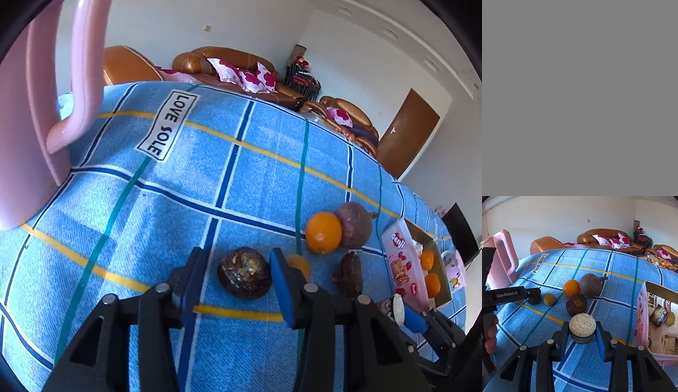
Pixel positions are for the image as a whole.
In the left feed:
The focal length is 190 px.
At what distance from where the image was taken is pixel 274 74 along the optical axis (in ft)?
8.573

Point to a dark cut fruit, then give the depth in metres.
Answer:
(349,273), 0.126 metres

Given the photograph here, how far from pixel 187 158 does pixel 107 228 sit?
0.311 feet

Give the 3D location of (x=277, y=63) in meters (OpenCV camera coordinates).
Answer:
(0.812, -2.775, 2.739)

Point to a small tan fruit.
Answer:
(298, 265)

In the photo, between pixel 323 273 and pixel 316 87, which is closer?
pixel 323 273

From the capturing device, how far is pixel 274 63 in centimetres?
267.7

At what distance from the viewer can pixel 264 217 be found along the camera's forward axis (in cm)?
16.5

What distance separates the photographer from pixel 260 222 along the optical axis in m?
0.160

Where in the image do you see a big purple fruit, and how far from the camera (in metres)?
[354, 225], 0.147 metres

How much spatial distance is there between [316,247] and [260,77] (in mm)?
2819

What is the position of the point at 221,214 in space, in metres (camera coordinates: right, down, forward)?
(-0.011, 0.007, 0.153)

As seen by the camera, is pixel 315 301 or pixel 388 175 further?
pixel 388 175

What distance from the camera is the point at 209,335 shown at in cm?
9.1

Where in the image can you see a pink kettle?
(33, 121)

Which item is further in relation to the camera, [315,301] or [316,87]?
[316,87]

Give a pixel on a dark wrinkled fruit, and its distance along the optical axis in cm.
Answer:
(245, 273), 9.9 cm

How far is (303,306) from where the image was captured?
6.9 centimetres

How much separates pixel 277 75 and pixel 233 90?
6.275ft

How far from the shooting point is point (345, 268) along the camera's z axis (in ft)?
0.432

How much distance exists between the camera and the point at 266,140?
19.5 cm
